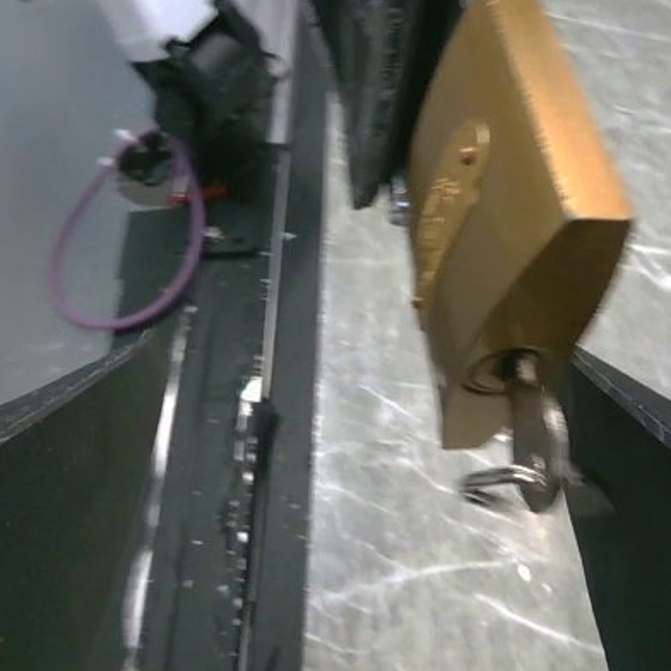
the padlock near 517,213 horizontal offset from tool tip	right by 2.4cm
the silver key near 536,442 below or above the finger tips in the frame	below
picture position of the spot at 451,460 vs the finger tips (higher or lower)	lower
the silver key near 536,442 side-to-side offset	right by 3.0cm
